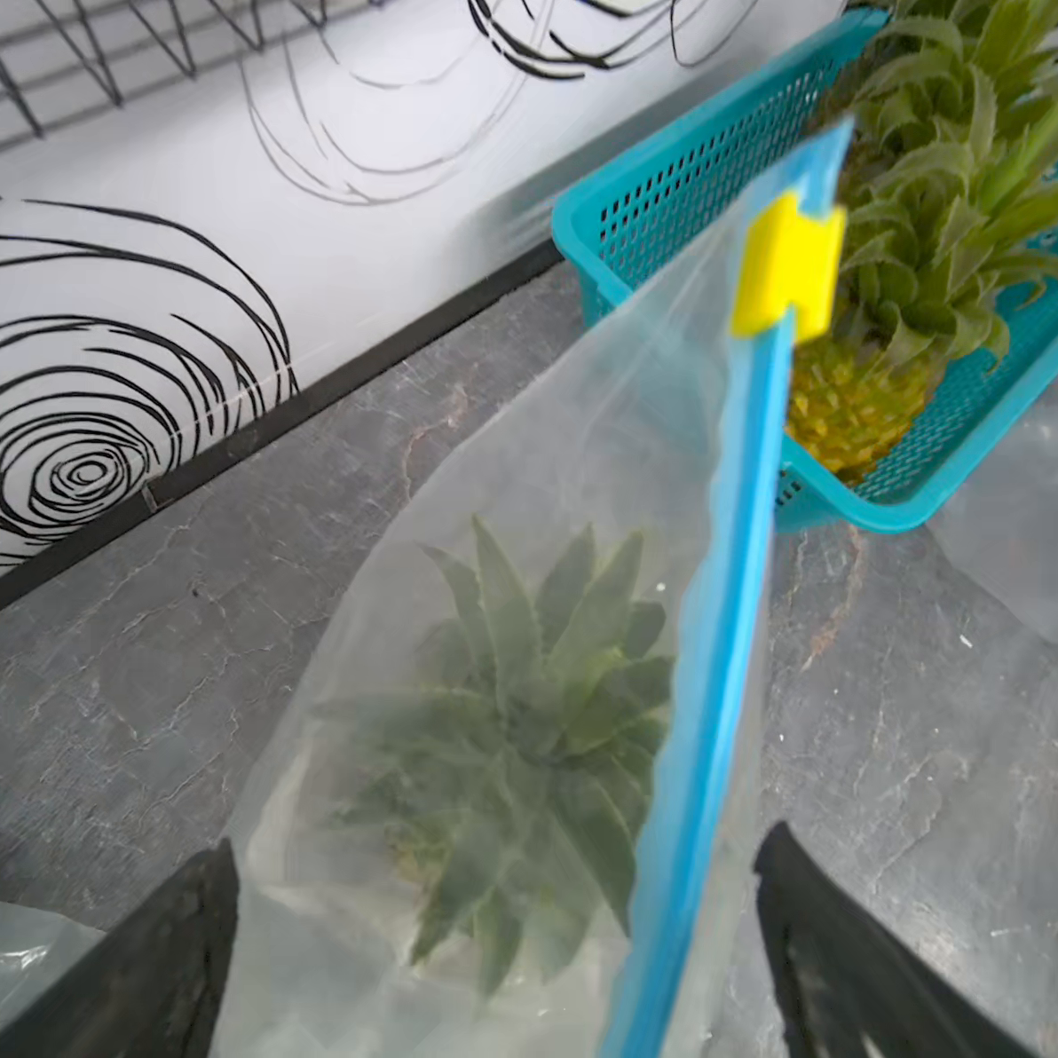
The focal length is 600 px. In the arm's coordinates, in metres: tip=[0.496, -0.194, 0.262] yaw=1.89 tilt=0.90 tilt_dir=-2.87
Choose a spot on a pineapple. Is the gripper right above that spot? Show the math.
Pineapple: at (980, 161)
Spot straight below the gripper: (465, 844)
Error right in the image ≈ 0.202 m
Error up in the image ≈ 0.238 m
Image right, in the arm's axes = (cos(yaw), sin(yaw)) = (cos(1.89), sin(1.89)) = (-0.314, 0.949)
Image up, in the arm's axes = (-sin(yaw), cos(yaw)) = (-0.949, -0.314)
Move = error right × image right + error up × image up = 0.202 × (-0.314, 0.949) + 0.238 × (-0.949, -0.314) = (-0.289, 0.117) m
Goal = tip + move = (0.496, -0.194) + (-0.289, 0.117) = (0.207, -0.077) m
Distance to move = √((-0.289)² + 0.117²) = 0.312 m
Lined up (within 0.02 m)? 0.312 ≥ 0.02, so no
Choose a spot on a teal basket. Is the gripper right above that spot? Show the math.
Teal basket: at (631, 216)
Spot straight below the gripper: (465, 844)
Error right in the image ≈ 0.104 m
Error up in the image ≈ 0.356 m
Image right, in the arm's axes = (cos(yaw), sin(yaw)) = (cos(1.89), sin(1.89)) = (-0.314, 0.949)
Image up, in the arm's axes = (-sin(yaw), cos(yaw)) = (-0.949, -0.314)
Move = error right × image right + error up × image up = 0.104 × (-0.314, 0.949) + 0.356 × (-0.949, -0.314) = (-0.370, -0.013) m
Goal = tip + move = (0.496, -0.194) + (-0.370, -0.013) = (0.126, -0.207) m
Distance to move = √((-0.370)² + (-0.013)²) = 0.370 m
Lined up (within 0.02 m)? 0.370 ≥ 0.02, so no
